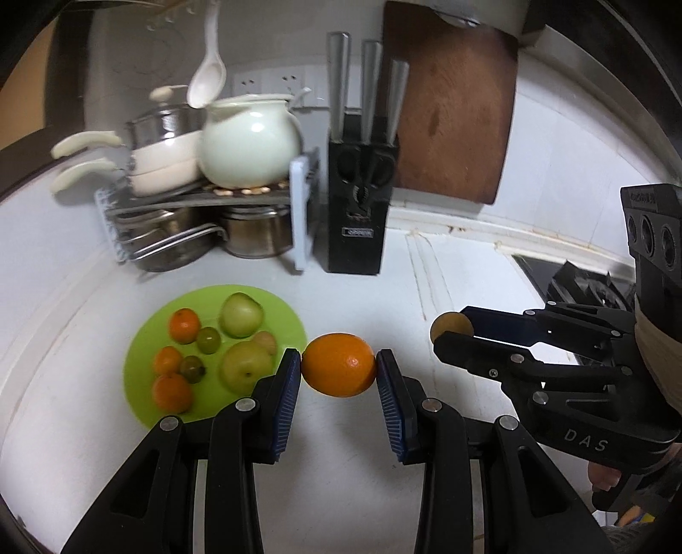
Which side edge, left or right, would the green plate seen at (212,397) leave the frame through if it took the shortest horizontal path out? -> left
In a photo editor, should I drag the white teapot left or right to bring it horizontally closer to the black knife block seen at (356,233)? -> right
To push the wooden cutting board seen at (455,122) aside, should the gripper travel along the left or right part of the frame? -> right
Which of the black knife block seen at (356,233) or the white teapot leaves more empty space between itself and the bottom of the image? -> the white teapot
